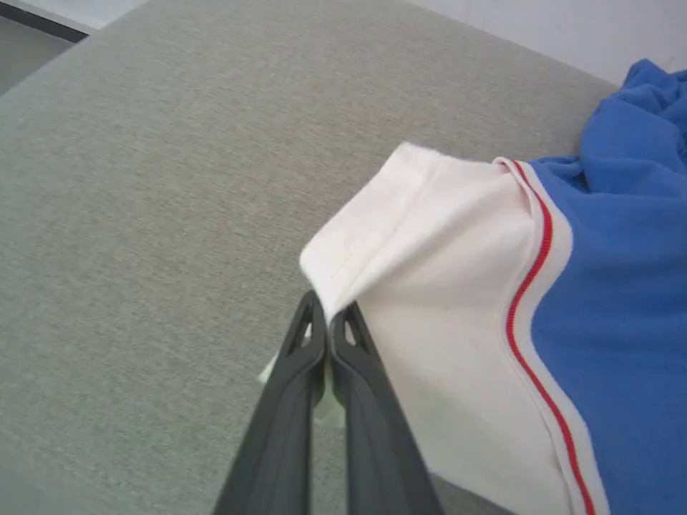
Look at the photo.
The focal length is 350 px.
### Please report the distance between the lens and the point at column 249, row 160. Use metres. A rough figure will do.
Close to 0.22 m.

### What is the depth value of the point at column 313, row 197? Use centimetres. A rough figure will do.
21 cm, roughly.

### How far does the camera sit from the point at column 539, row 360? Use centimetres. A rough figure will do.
17 cm, roughly.

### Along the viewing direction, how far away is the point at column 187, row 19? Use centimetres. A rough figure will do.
I'd say 30 cm.

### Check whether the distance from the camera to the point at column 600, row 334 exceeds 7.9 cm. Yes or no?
Yes.

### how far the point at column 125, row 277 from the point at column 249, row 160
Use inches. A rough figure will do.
The distance is about 4 in.

